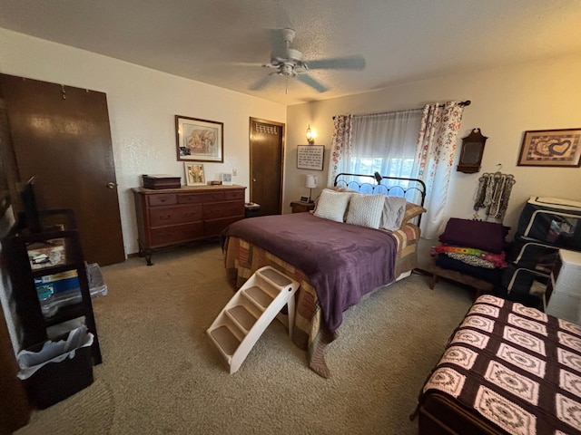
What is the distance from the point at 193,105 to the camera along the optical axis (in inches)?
136

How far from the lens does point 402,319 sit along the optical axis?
2.20 metres

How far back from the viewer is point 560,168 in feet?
7.49

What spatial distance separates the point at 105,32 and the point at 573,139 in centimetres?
435

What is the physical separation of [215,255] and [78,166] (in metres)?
1.86

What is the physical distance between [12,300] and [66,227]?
4.14 feet

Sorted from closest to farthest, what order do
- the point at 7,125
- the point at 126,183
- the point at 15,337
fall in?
the point at 15,337 → the point at 7,125 → the point at 126,183

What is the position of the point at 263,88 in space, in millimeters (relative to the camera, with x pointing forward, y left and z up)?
(3590, 403, 1947)

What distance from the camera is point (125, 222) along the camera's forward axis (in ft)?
10.4

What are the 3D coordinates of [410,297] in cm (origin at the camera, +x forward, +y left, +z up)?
(257, -129, -86)

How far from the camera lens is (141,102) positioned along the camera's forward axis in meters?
3.01

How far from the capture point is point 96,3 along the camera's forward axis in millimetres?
1696

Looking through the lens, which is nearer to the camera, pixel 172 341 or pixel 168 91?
pixel 172 341

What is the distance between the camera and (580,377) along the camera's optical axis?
1043mm

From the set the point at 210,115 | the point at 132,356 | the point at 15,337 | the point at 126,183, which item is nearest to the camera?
the point at 15,337

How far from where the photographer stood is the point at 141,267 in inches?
116

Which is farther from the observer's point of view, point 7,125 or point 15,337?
point 7,125

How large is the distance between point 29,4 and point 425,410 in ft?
11.6

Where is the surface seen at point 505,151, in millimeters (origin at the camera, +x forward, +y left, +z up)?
(2551, -2296, 704)

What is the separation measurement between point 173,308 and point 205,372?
83 cm

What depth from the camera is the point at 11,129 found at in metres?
2.24

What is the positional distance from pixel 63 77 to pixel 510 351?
426 cm

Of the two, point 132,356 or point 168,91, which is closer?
point 132,356
